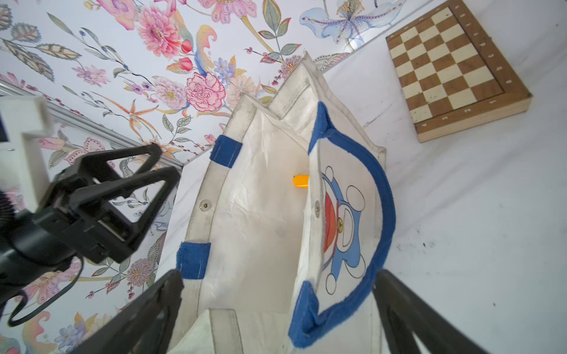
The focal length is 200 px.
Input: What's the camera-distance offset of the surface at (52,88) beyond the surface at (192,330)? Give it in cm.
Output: around 48.1 centimetres
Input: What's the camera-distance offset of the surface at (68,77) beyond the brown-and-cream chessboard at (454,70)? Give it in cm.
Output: around 31.5 centimetres
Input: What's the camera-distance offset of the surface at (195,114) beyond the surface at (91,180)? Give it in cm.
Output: around 53.9 centimetres
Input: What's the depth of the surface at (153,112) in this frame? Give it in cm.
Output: around 74.5 centimetres
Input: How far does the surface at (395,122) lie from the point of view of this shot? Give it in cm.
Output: around 37.5 centimetres
